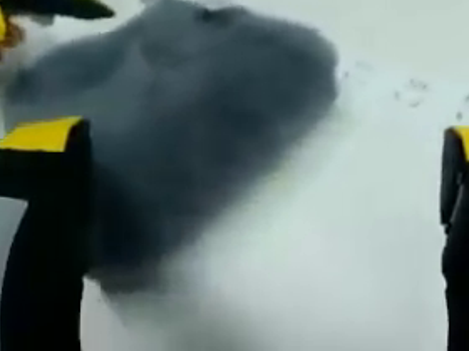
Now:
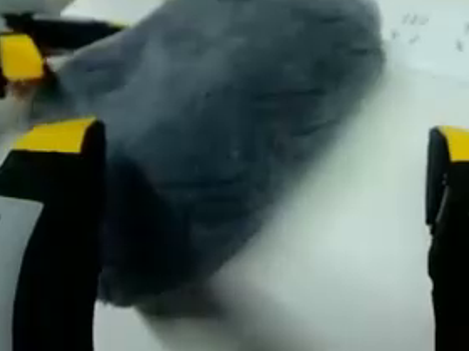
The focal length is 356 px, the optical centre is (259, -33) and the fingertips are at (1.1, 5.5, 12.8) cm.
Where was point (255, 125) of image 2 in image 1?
[221, 140]
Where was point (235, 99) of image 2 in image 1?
[206, 114]
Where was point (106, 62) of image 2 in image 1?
[86, 60]
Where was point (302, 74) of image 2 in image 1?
[265, 101]
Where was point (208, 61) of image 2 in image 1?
[185, 76]
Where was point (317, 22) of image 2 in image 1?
[284, 58]
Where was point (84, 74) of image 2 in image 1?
[64, 66]
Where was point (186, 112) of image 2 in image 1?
[163, 120]
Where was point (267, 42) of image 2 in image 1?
[238, 68]
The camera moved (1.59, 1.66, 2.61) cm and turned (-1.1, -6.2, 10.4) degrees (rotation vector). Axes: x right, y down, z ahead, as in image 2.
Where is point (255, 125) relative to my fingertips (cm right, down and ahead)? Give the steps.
Same point in image 1: (221, 140)
Lens distortion: large, but it mostly cancels out here
Corrected for the turn = (221, 140) rotated by (1.1, 6.2, -10.4) degrees = (290, 132)
Parallax in x = 290 - 255 = 35 px
Pixels from centre = 290 - 259 = 31 px
Depth = (focal length * move right - pixels from centre * move ahead) / parallax = (356 * 1.59 - 31 * 2.61) / 35 = (566.04 - 80.91) / 35 = 485.13 / 35 = 13.9 cm
Right of the camera ≈ -0.2 cm
Down from the camera ≈ 6.7 cm
Offset = (right, down, depth) - fingertips = (-0.2, 6.7, 13.9) - (1.1, 5.5, 12.8) = (-1.3, 1.2, 1.1) cm
Is that point where the fingertips would close? maybe
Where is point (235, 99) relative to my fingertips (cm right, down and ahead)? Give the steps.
Same point in image 1: (206, 114)
Lens distortion: large, but it mostly cancels out here
Corrected for the turn = (206, 114) rotated by (1.1, 6.2, -10.4) degrees = (271, 109)
Parallax in x = 271 - 235 = 36 px
Pixels from centre = 271 - 259 = 12 px
Depth = (focal length * move right - pixels from centre * move ahead) / parallax = (356 * 1.59 - 12 * 2.61) / 36 = (566.04 - 31.32) / 36 = 534.72 / 36 = 14.9 cm
Right of the camera ≈ -1.1 cm
Down from the camera ≈ 5.8 cm
Offset = (right, down, depth) - fingertips = (-1.1, 5.8, 14.9) - (1.1, 5.5, 12.8) = (-2.2, 0.3, 2.1) cm
Is that point where the fingertips would close? no
